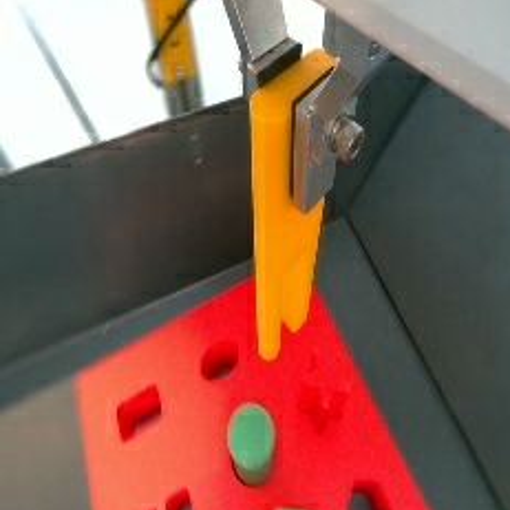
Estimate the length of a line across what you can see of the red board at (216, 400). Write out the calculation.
Real size ≈ 25.7 cm
Edges: (78, 400), (372, 400)
Apparent size = 372 - 78 = 294 px
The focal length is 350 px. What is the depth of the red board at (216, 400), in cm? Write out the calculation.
Distance = focal length * real size / apparent size = 350 * 25.7 / 294 = 30.6 cm
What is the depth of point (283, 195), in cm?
15.3
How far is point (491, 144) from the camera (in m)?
0.344
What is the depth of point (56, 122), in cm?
38.1
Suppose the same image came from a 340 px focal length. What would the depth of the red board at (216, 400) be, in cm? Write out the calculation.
Distance = focal length * real size / apparent size = 340 * 25.7 / 294 = 29.7 cm
